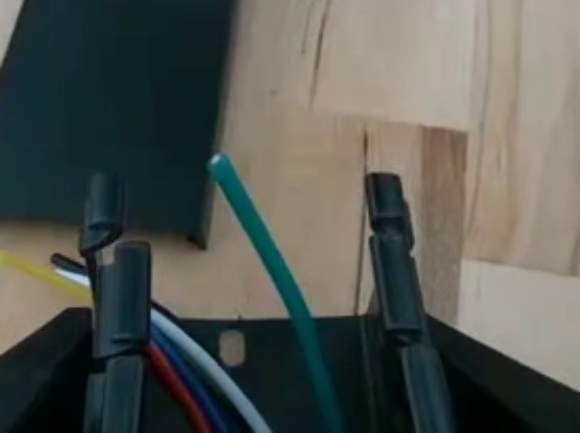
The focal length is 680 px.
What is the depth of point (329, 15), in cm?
15.9
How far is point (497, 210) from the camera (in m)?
0.13
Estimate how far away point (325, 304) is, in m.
0.12
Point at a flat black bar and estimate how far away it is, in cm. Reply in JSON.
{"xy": [122, 36], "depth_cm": 15.5}
